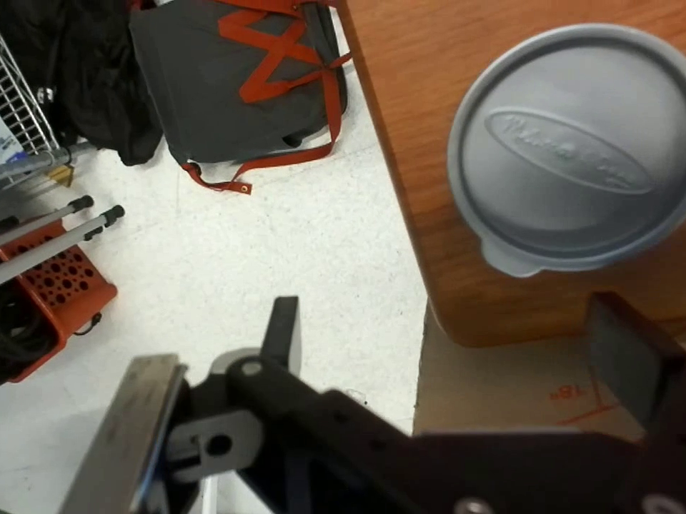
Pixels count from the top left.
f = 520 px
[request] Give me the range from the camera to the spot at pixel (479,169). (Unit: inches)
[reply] approximately 6.4 inches
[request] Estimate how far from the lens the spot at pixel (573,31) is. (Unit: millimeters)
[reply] approximately 134 millimeters
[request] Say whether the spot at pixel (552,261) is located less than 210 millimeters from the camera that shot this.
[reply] yes
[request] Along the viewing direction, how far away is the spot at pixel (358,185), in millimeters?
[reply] approximately 975 millimeters
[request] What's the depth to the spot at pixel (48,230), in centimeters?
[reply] approximately 111.3 centimeters
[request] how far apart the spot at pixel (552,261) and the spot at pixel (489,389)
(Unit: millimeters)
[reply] approximately 85 millimeters
